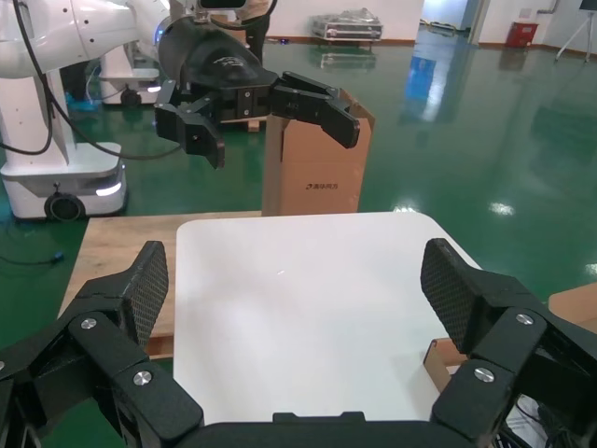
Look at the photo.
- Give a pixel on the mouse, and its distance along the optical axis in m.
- This image doesn't seem to have a mouse in it.
- Find the tall brown carton. Give the pixel, then the depth in m.
- (312, 169), 1.31 meters
